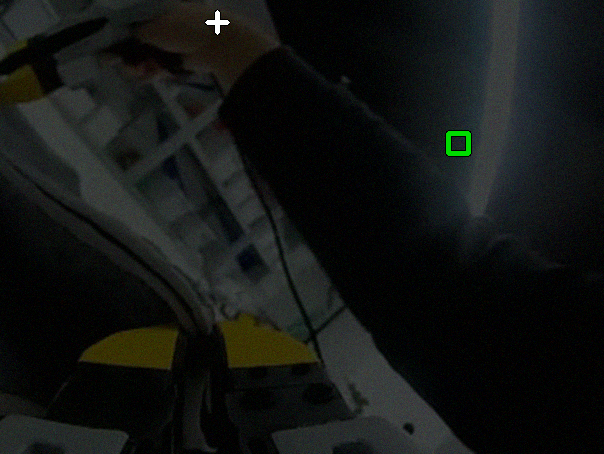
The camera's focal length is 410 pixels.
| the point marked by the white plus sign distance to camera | 32.1 cm |
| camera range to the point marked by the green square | 322.8 cm |
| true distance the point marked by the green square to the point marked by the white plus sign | 326.5 cm |
